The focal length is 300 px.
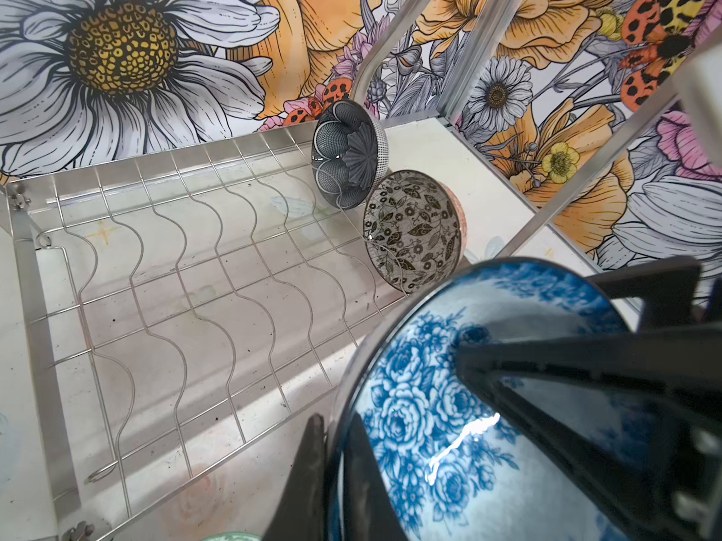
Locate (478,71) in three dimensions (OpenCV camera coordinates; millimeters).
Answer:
(226, -363, 601)

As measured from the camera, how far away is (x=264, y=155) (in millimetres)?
372

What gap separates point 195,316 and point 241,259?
0.221ft

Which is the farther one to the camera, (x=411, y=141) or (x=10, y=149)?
(x=411, y=141)

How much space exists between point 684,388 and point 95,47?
0.45 meters

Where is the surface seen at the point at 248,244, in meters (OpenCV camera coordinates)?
(-0.118, -0.026, 0.307)

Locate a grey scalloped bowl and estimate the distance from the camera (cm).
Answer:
(349, 154), 39.6 cm

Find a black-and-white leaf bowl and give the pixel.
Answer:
(412, 231)

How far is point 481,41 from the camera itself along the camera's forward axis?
56.4 cm

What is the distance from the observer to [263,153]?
1.225ft

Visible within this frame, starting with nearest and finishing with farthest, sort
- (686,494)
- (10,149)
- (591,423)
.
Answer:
(686,494) → (591,423) → (10,149)

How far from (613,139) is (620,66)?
0.37m

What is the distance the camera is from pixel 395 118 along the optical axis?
60.9 centimetres

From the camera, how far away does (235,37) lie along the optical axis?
333 mm

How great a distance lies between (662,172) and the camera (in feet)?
1.53

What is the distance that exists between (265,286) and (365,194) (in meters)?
0.15

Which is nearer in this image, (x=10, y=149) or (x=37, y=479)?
(x=37, y=479)

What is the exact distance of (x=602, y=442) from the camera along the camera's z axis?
125mm

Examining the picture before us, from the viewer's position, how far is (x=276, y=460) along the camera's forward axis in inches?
10.17
